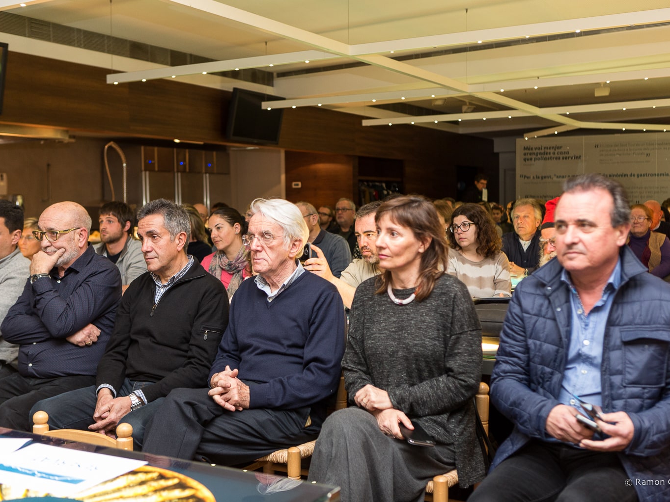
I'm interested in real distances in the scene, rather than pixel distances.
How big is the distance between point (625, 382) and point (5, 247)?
120 inches

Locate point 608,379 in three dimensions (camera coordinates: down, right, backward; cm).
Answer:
(37, 79, -200)

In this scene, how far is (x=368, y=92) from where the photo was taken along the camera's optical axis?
10.1 meters

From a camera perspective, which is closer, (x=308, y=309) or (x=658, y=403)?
(x=658, y=403)

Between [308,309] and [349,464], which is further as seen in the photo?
[308,309]

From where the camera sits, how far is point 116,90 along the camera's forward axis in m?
8.33

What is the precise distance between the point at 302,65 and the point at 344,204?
2.86m

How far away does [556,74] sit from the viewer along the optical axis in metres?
9.58

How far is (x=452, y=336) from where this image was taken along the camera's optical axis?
89.4 inches

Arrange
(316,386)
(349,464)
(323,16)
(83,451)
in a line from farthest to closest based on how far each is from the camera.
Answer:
1. (323,16)
2. (316,386)
3. (349,464)
4. (83,451)

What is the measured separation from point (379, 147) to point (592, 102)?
4.07 metres

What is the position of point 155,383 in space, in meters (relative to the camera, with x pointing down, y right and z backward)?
(0.55, -0.75, -2.91)

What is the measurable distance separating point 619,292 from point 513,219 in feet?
13.1

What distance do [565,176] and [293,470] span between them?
1207 cm

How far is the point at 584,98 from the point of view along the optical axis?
12.6 m

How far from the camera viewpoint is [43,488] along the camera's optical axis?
1.57 metres

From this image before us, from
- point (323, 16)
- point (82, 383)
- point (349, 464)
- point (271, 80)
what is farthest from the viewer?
point (271, 80)

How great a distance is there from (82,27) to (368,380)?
705 centimetres

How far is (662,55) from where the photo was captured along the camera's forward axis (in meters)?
8.36

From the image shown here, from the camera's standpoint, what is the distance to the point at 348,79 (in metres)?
10.5

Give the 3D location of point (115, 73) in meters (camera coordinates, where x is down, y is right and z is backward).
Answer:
(-2.09, -2.58, -8.21)

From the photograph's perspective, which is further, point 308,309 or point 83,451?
point 308,309

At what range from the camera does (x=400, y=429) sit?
225 centimetres
